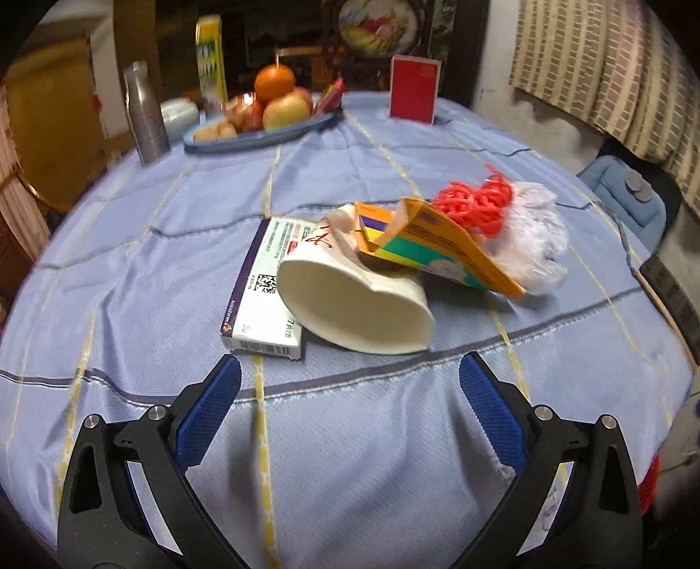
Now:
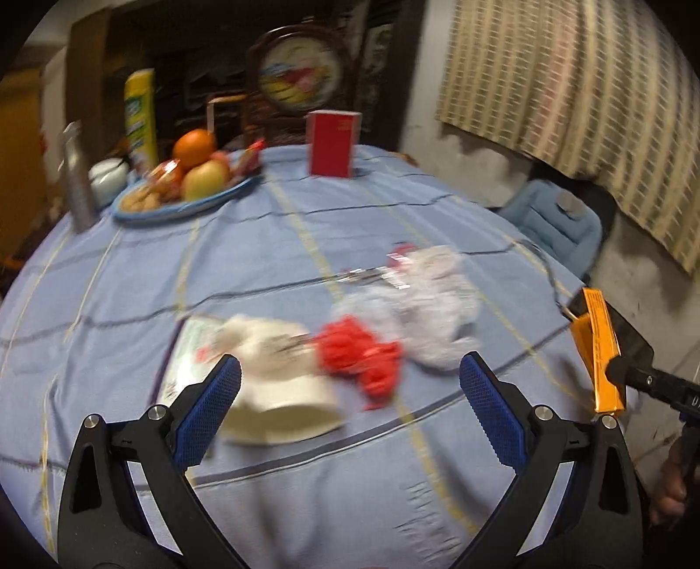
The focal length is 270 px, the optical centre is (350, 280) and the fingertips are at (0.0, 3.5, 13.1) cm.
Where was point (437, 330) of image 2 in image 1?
[529, 250]
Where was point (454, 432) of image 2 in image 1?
[546, 359]
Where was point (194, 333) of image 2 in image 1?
[284, 229]
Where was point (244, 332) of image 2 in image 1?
[350, 217]
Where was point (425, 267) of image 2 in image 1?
[519, 196]
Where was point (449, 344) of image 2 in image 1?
[541, 264]
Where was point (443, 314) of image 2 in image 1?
[535, 238]
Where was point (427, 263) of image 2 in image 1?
[520, 193]
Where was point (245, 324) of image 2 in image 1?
[352, 209]
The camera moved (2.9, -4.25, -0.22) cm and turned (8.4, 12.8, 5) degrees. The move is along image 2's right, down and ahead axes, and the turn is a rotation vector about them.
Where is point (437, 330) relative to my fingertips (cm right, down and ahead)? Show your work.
In image 1: (529, 250)
Lens distortion: too large to triangulate
Estimated depth ≈ 18.9 cm
Right of the camera ≈ 6.3 cm
Down from the camera ≈ 3.7 cm
Offset = (right, down, depth) - fingertips = (6.3, 3.7, 18.9) - (0.0, 3.5, 13.1) = (6.3, 0.2, 5.8) cm
Would closing now pinch that exact spot? no
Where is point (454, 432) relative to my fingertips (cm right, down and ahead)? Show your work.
In image 1: (546, 359)
Lens distortion: too large to triangulate
Estimated depth ≈ 15.8 cm
Right of the camera ≈ 7.3 cm
Down from the camera ≈ 10.7 cm
Offset = (right, down, depth) - fingertips = (7.3, 10.7, 15.8) - (0.0, 3.5, 13.1) = (7.3, 7.2, 2.7) cm
Would closing now pinch that exact spot? no
